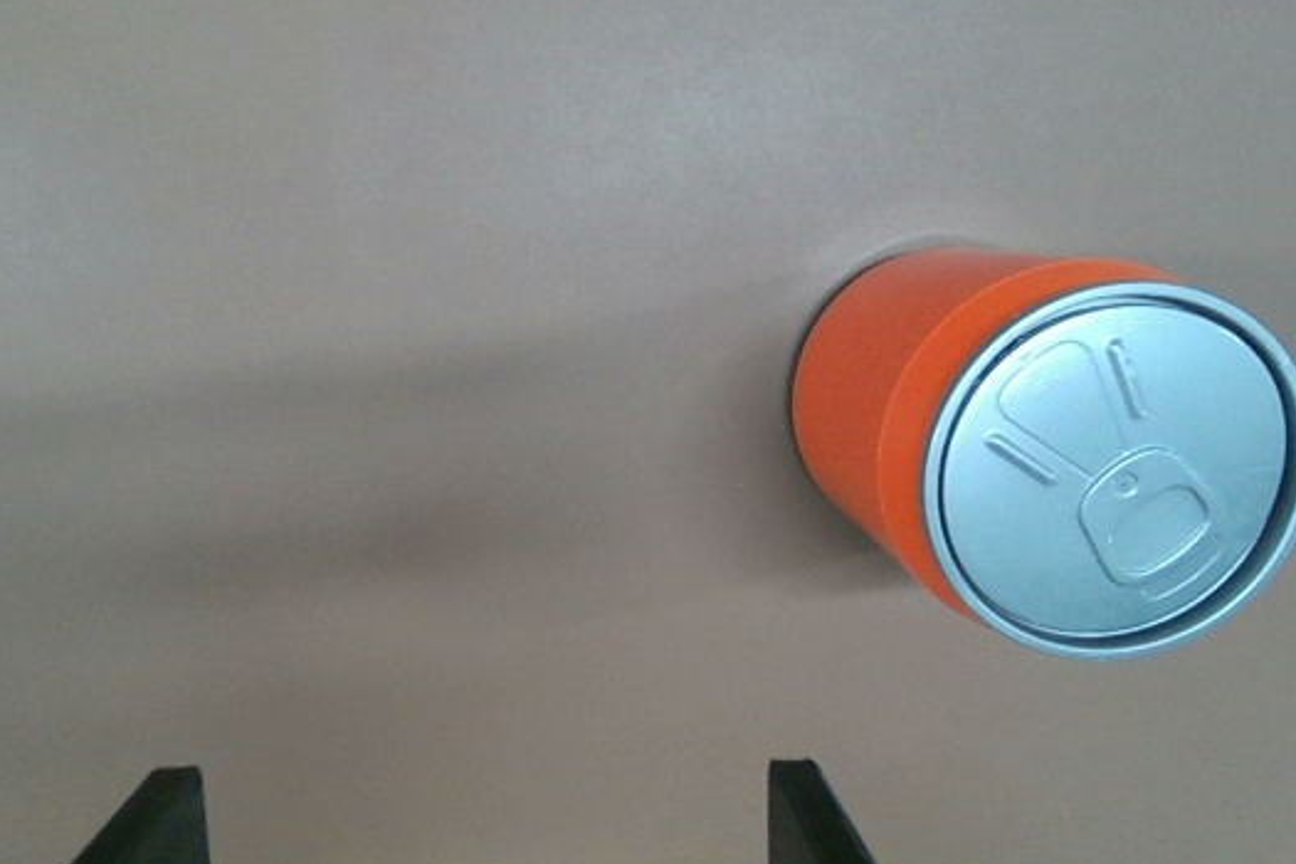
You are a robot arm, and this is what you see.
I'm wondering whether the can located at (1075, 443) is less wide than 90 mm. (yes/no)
No.
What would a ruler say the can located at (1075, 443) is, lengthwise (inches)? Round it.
10
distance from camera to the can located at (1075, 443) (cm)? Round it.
40
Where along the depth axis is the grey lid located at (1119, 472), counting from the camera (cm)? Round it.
40
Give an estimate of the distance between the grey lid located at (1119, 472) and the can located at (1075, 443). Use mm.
23
